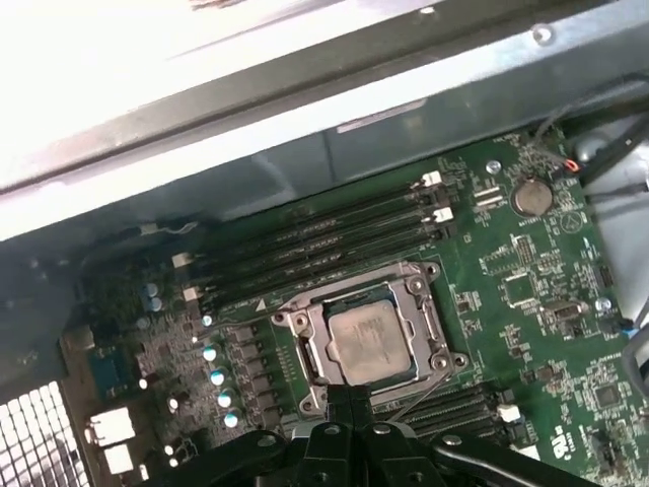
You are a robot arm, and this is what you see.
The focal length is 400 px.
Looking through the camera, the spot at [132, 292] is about 246 millimetres away.
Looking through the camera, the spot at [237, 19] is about 264 millimetres away.
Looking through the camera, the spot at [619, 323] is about 217 millimetres away.
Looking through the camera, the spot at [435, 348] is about 232 millimetres away.
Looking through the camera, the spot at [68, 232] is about 165 millimetres away.
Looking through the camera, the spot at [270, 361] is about 241 millimetres away.
